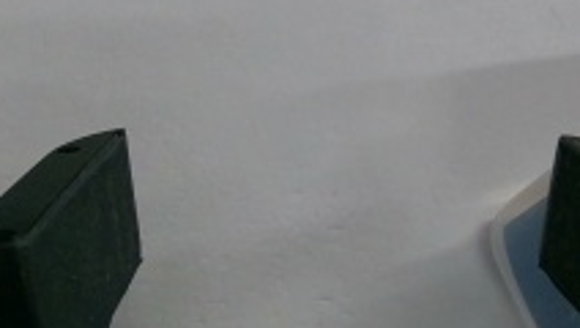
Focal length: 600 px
sensor-to-pixel [15, 310] distance (centimetres):
7.0
closer to camera (pixel [534, 28] vs pixel [507, 140]):
pixel [507, 140]
pixel [346, 124] ↔ pixel [430, 299] distance (centimetres):
5.0
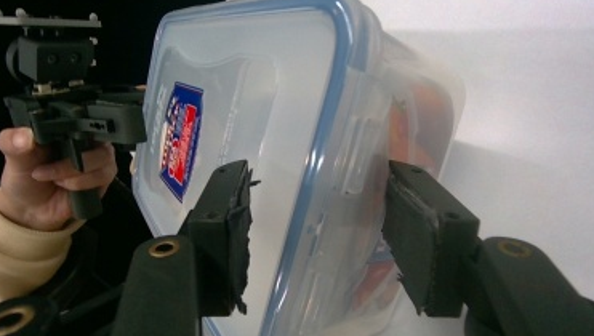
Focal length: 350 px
sensor-to-pixel [522, 152] distance (centimetres):
14.7
closer to camera (pixel [588, 120] vs pixel [66, 154]):
pixel [588, 120]
pixel [498, 106] ↔ pixel [522, 152] distance (centimetres):
2.7
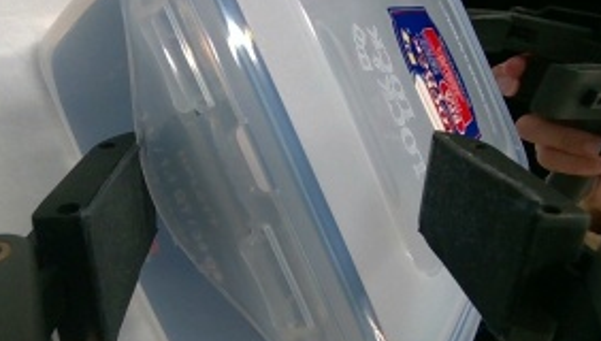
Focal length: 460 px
sensor-to-pixel [90, 297] distance (centimetres):
6.5
closer to camera (pixel [33, 267] vs pixel [423, 67]):
pixel [33, 267]
pixel [408, 101] ↔ pixel [282, 135] distance (centimetres):
5.7
